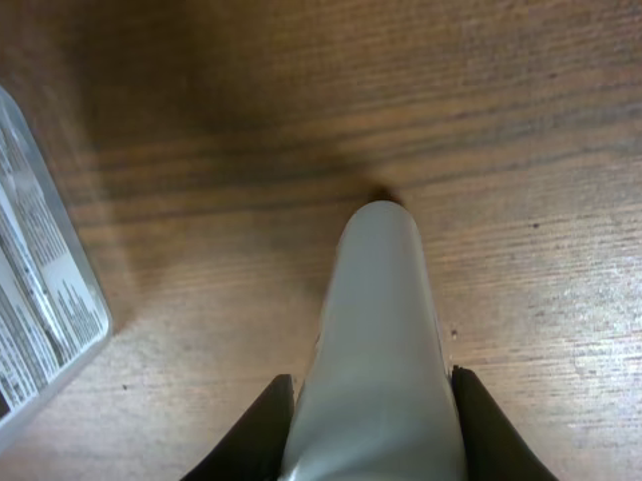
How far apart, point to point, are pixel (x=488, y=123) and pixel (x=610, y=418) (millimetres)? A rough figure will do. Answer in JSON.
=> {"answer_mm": 127}
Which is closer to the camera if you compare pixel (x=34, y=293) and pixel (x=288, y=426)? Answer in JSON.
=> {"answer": "pixel (x=288, y=426)"}
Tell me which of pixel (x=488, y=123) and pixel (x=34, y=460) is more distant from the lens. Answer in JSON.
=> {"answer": "pixel (x=34, y=460)"}
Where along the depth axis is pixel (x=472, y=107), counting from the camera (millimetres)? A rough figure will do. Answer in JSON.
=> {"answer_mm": 132}
